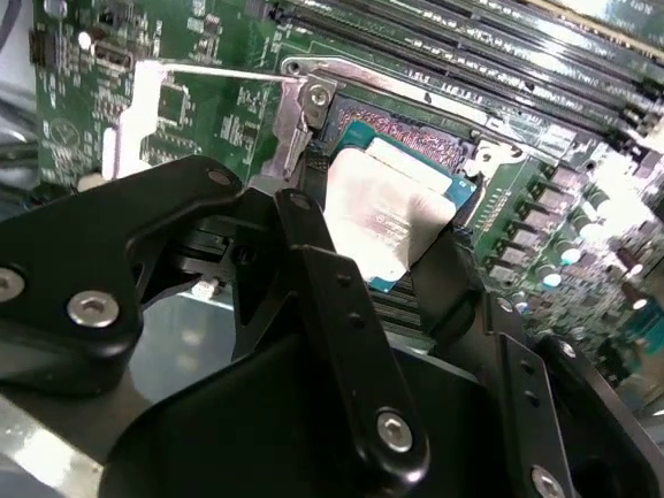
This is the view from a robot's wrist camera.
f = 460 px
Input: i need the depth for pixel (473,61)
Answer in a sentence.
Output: The photo places pixel (473,61) at a depth of 162 mm.
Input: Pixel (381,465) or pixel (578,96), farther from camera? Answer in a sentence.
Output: Depth comparison of pixel (381,465) and pixel (578,96): the farther is pixel (578,96).
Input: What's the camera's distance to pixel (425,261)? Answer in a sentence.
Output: Judging by eye, pixel (425,261) is 153 mm from the camera.
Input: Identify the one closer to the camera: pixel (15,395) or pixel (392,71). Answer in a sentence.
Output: Of the two, pixel (15,395) and pixel (392,71), the one nearest the camera is pixel (15,395).
